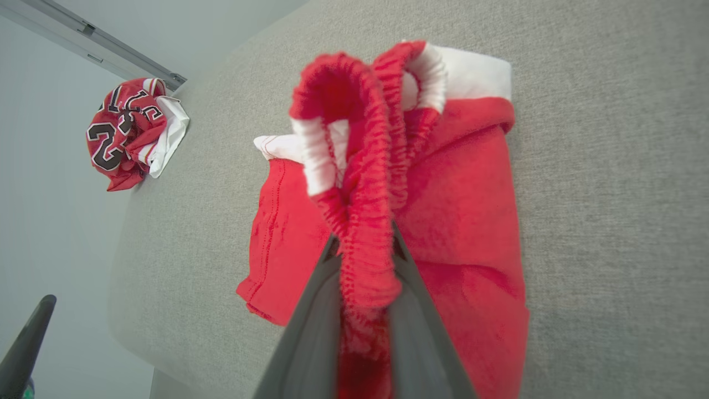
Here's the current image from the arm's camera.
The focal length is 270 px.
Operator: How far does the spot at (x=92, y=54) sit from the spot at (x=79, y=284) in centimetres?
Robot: Best guess: 66.2 cm.
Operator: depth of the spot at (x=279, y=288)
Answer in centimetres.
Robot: Roughly 20.2 cm.
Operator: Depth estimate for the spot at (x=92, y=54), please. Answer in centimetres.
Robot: Depth: 76.8 cm.
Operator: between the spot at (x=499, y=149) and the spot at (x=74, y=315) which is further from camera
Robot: I'd go with the spot at (x=74, y=315).
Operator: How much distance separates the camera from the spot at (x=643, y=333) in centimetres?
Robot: Approximately 11.4 cm.
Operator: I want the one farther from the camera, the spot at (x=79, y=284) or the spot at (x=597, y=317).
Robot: The spot at (x=79, y=284), it's more distant.
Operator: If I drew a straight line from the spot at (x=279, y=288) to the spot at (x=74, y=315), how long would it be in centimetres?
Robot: ~84.4 cm
